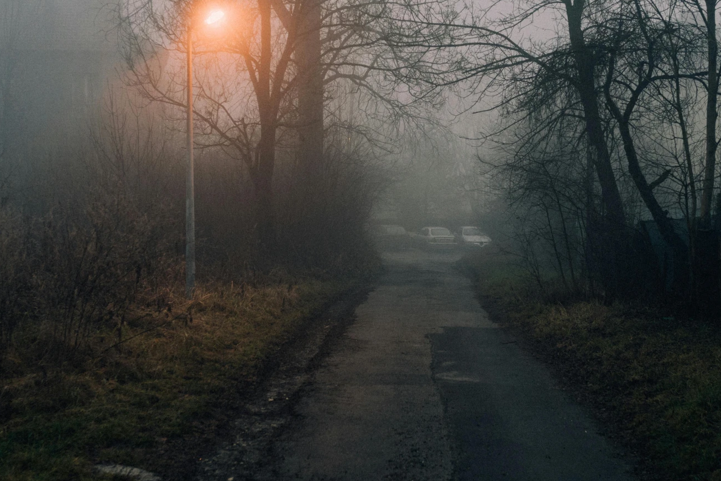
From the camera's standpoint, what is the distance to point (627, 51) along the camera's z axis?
12167mm

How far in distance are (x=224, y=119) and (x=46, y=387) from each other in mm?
11469

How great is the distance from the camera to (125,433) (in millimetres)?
6464

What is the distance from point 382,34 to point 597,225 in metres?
6.25

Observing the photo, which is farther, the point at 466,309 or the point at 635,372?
the point at 466,309

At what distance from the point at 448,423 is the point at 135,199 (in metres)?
8.34

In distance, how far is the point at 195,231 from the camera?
16976mm

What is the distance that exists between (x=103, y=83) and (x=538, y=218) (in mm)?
26592

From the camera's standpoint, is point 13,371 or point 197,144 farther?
point 197,144

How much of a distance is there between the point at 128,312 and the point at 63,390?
3.15 meters

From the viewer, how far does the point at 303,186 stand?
71.8 ft

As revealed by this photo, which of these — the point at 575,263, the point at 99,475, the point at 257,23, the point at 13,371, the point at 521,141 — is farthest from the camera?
the point at 575,263

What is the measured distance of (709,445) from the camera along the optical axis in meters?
5.73

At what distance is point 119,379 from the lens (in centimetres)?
803

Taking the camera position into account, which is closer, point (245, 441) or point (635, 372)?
point (245, 441)

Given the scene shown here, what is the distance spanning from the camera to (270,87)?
56.2 feet

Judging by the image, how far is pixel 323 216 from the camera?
76.7 feet

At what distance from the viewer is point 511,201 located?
15.2 meters

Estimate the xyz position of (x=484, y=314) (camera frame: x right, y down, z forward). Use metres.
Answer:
(2.65, 1.56, 15.14)

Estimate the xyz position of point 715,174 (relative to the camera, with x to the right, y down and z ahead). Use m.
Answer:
(6.49, -1.20, 12.54)

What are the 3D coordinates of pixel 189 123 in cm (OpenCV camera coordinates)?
(-312, -217, 1282)

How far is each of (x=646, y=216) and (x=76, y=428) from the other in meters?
20.3

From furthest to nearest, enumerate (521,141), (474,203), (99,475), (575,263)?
(474,203) > (575,263) > (521,141) > (99,475)
